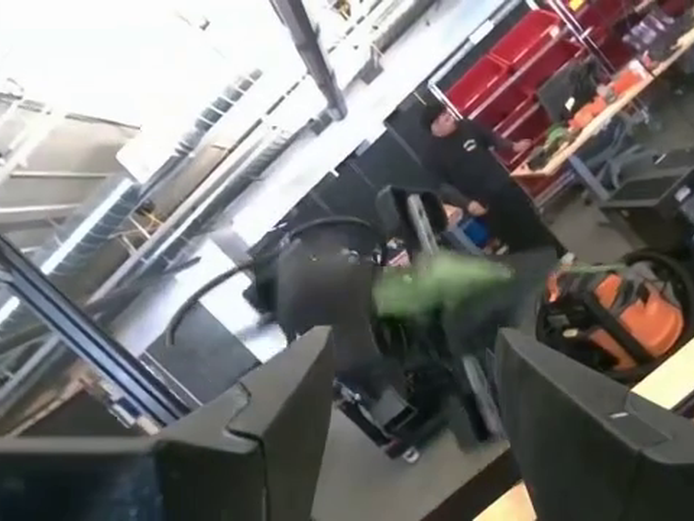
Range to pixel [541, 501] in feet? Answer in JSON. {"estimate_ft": 0.3}
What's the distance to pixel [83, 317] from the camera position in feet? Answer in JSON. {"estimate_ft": 2.1}
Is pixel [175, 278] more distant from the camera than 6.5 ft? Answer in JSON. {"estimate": true}
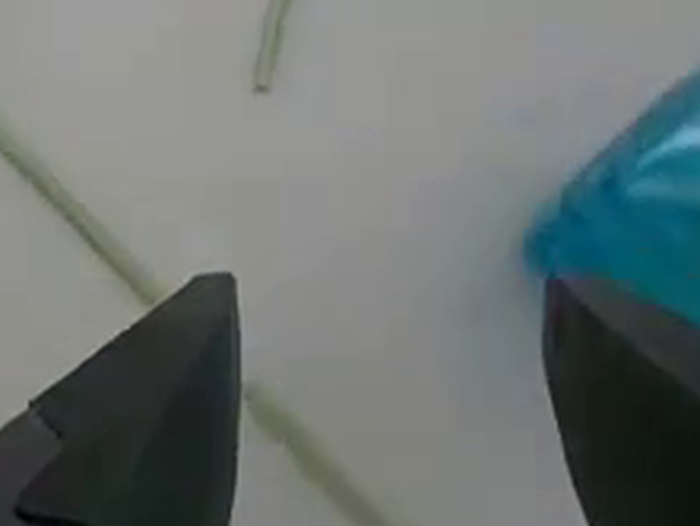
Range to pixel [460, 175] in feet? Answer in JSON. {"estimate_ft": 1.1}
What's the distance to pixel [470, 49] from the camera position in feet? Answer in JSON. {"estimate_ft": 1.2}
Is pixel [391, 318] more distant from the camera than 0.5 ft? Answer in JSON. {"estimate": true}
